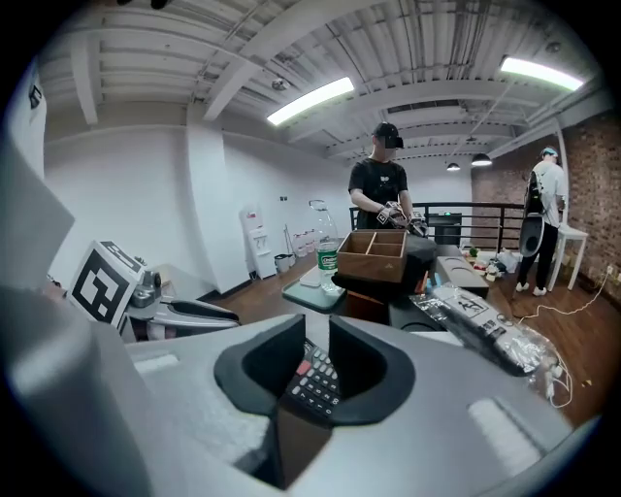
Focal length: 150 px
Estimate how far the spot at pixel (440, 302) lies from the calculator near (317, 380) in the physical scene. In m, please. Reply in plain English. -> Somewhere around 0.29 m.
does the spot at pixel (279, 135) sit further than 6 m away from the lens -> No.
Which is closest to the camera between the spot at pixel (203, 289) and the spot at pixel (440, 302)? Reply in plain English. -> The spot at pixel (440, 302), by the look of it.
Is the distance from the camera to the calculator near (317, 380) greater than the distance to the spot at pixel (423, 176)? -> No.
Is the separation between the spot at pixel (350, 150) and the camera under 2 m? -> No.
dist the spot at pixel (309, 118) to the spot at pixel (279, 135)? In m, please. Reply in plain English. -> Estimated: 0.72 m.
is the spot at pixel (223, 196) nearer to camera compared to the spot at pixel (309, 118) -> Yes.
